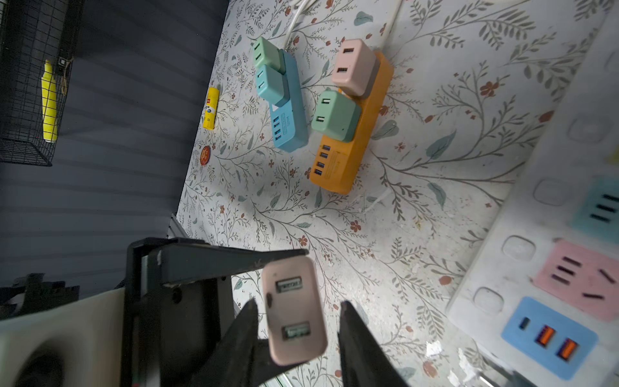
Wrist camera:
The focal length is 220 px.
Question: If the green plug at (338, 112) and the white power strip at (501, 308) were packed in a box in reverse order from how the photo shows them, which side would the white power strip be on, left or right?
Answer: left

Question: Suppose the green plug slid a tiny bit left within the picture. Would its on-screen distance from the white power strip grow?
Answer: yes

